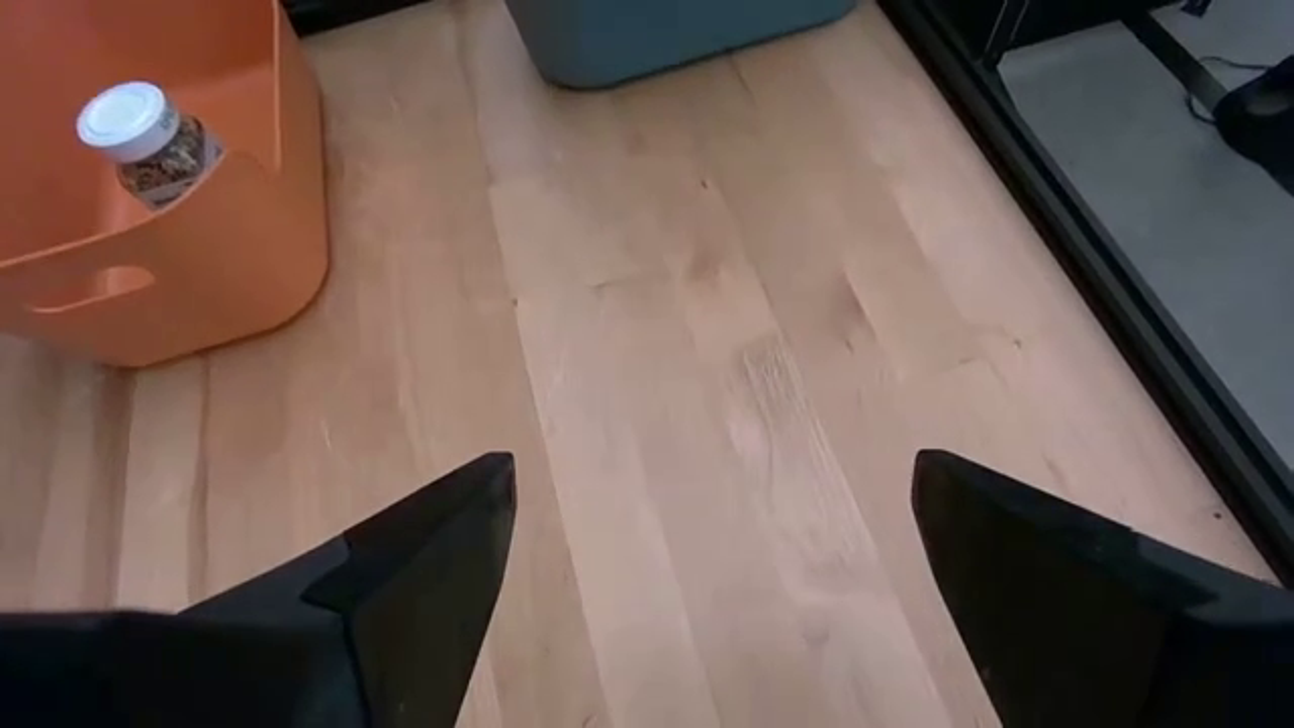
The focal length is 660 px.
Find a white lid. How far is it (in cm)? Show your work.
Position in the image: (128, 122)
Edge pixels: (91, 147), (165, 98)
Apparent size = √((165 - 91)² + (147 - 98)²) = 89 px
Physical size ≈ 4.2 cm
Distance = focal length · physical size / apparent size = 660 · 4.2 / 89 = 31.1 cm
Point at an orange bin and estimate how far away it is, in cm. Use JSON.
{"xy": [136, 286], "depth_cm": 32.0}
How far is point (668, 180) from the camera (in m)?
0.413
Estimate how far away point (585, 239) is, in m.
0.400
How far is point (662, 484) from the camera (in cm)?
32.9
